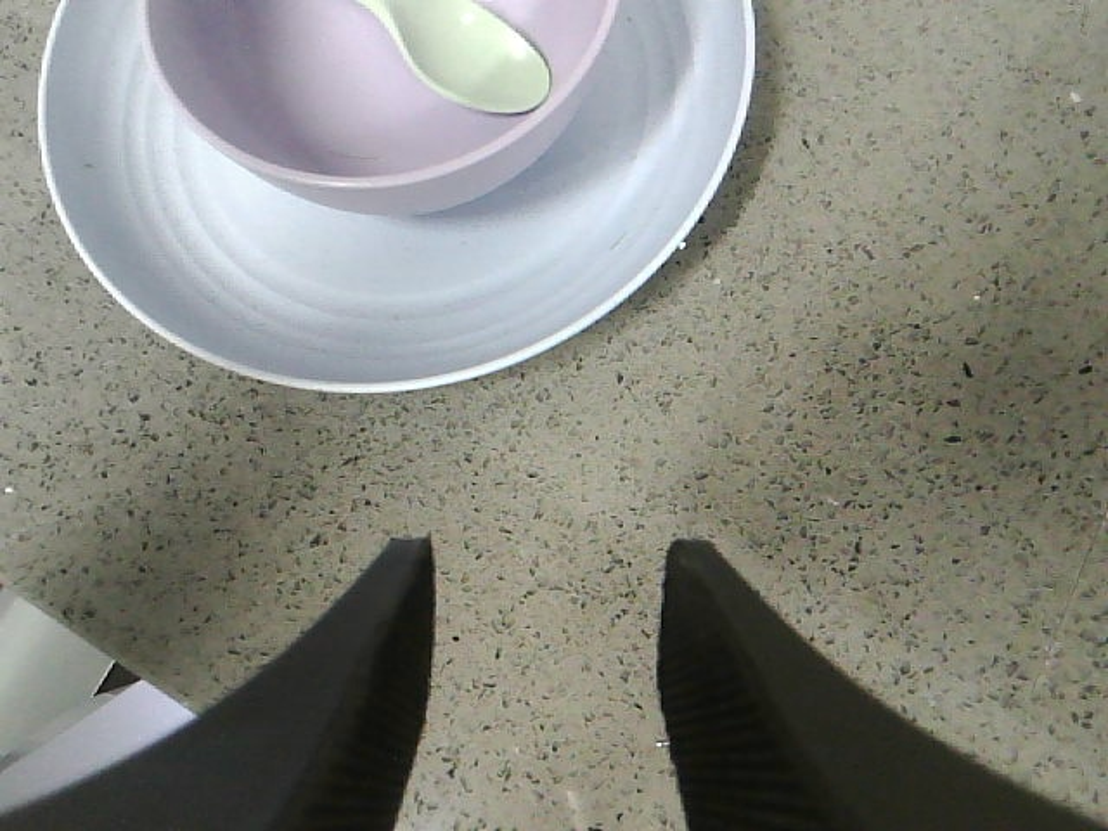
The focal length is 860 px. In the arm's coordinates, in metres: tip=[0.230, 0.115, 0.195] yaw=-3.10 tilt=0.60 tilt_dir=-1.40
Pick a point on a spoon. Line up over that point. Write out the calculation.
Spoon: pixel (459, 47)
Going straight down, the gripper lands at: (583, 599)
Error right in the image ≈ -0.041 m
Error up in the image ≈ 0.170 m
Image right, in the arm's axes = (cos(yaw), sin(yaw)) = (cos(-3.10), sin(-3.10)) = (-0.999, -0.042)
Image up, in the arm's axes = (-sin(yaw), cos(yaw)) = (0.042, -0.999)
Move = error right × image right + error up × image up = -0.041 × (-0.999, -0.042) + 0.170 × (0.042, -0.999) = (0.048, -0.168) m
Goal = tip + move = (0.230, 0.115) + (0.048, -0.168) = (0.278, -0.053) m
Length of the move = √(0.048² + (-0.168)²) = 0.175 m
Lined up before the move (within 0.02 m)? 0.175 ≥ 0.02, so no
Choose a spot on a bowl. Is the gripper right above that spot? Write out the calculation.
Bowl: pixel (298, 87)
Going straight down, the gripper lands at: (583, 599)
Error right in the image ≈ -0.093 m
Error up in the image ≈ 0.160 m
Image right, in the arm's axes = (cos(yaw), sin(yaw)) = (cos(-3.10), sin(-3.10)) = (-0.999, -0.042)
Image up, in the arm's axes = (-sin(yaw), cos(yaw)) = (0.042, -0.999)
Move = error right × image right + error up × image up = -0.093 × (-0.999, -0.042) + 0.160 × (0.042, -0.999) = (0.100, -0.156) m
Goal = tip + move = (0.230, 0.115) + (0.100, -0.156) = (0.330, -0.041) m
Length of the move = √(0.100² + (-0.156)²) = 0.185 m
Lined up (within 0.02 m)? 0.185 ≥ 0.02, so no
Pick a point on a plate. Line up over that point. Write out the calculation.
Plate: pixel (286, 289)
Going straight down, the gripper lands at: (583, 599)
Error right in the image ≈ -0.091 m
Error up in the image ≈ 0.091 m
Image right, in the arm's axes = (cos(yaw), sin(yaw)) = (cos(-3.10), sin(-3.10)) = (-0.999, -0.042)
Image up, in the arm's axes = (-sin(yaw), cos(yaw)) = (0.042, -0.999)
Move = error right × image right + error up × image up = -0.091 × (-0.999, -0.042) + 0.091 × (0.042, -0.999) = (0.095, -0.087) m
Goal = tip + move = (0.230, 0.115) + (0.095, -0.087) = (0.325, 0.028) m
Length of the move = √(0.095² + (-0.087)²) = 0.129 m
Lined up before the move (within 0.02 m)? 0.129 ≥ 0.02, so no
